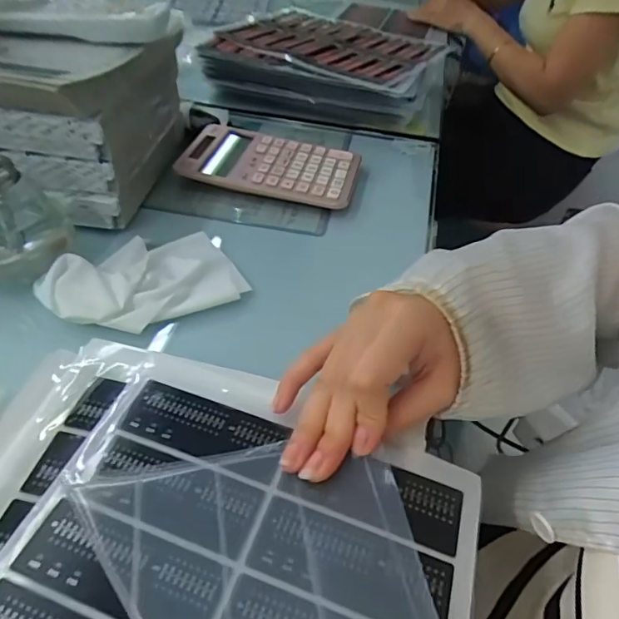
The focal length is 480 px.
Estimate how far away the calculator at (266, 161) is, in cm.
50.9
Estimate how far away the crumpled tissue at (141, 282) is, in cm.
37.3
